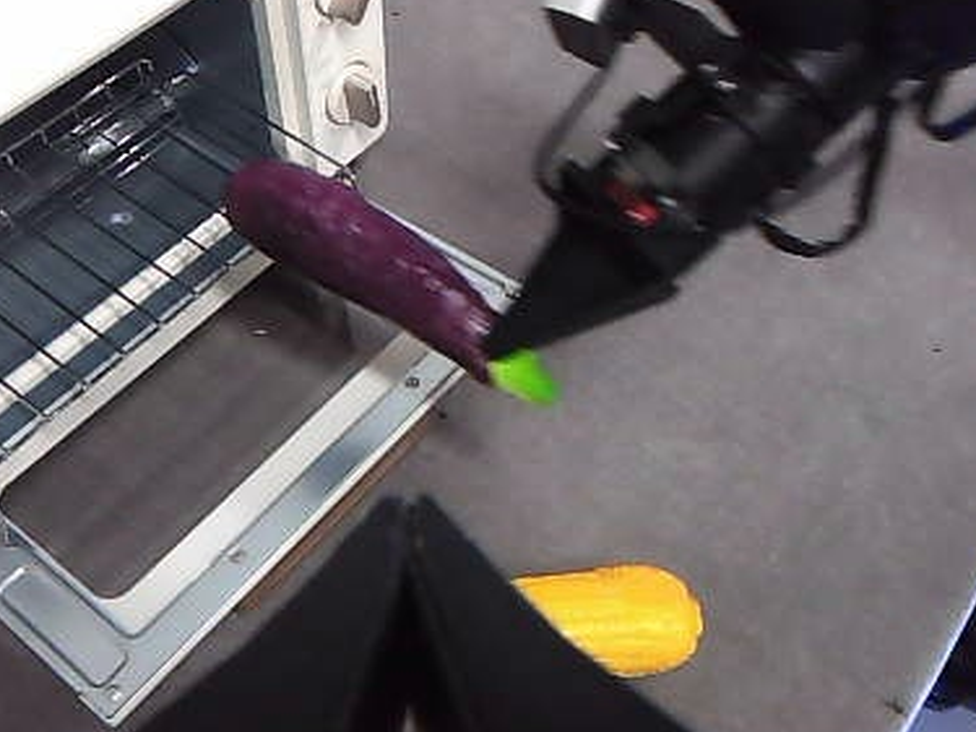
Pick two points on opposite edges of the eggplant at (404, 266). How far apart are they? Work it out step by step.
Physical span ≈ 3.8 cm
Edges: (377, 313), (420, 239)
Span in the image = √((420 − 377)² + (313 − 239)²) = 86 px
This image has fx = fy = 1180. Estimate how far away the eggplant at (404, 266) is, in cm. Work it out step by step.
Depth = focal length × physical span / span in the image = 1180 × 3.8 / 86 = 52.1 cm
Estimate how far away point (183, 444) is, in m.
0.613
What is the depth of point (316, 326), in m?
0.656
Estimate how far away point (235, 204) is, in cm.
56.4
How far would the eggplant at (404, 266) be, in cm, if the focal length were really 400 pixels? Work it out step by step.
Depth = focal length × physical span / span in the image = 400 × 3.8 / 86 = 17.7 cm
